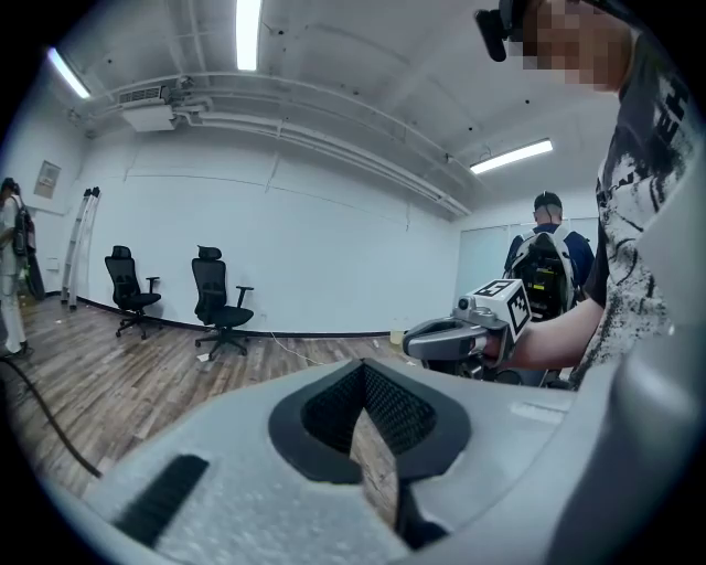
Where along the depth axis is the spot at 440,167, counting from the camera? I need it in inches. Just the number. 98.9
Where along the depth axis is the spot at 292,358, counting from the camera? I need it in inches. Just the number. 67.3
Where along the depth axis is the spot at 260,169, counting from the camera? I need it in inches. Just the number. 75.6
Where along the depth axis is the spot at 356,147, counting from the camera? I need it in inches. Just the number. 73.2
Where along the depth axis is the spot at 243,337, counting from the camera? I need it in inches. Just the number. 75.2
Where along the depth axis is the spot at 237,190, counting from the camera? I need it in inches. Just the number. 71.9
